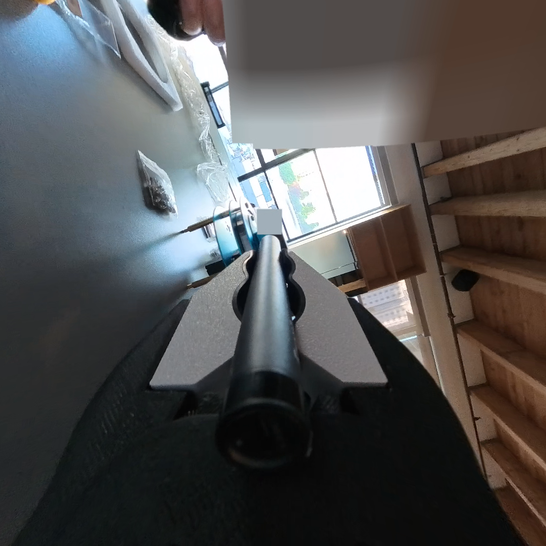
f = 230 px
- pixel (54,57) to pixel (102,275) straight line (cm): 16
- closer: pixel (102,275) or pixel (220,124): pixel (102,275)
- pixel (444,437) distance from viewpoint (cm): 5
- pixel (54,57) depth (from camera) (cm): 16
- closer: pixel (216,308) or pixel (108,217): pixel (216,308)
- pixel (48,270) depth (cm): 11
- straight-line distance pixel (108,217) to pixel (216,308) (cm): 12
